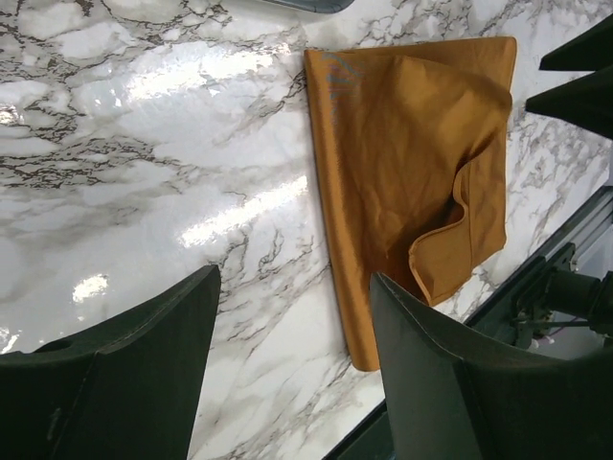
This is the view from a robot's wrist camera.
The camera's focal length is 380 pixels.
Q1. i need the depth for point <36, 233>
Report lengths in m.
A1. 0.177 meters

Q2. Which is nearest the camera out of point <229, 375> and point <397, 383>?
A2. Point <397, 383>

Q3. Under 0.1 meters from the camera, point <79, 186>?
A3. No

